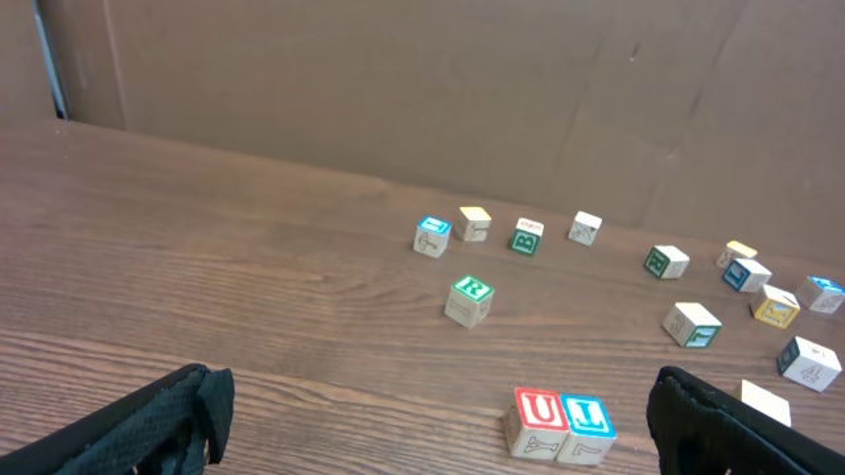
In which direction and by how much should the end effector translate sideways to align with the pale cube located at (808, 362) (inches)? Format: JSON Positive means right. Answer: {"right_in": 13.3}
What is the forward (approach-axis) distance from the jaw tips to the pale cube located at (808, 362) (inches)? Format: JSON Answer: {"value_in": 8.5}
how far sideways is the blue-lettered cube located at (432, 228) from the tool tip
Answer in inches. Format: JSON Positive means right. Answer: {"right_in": 0.4}
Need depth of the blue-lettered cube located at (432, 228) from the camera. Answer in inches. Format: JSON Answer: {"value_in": 17.7}
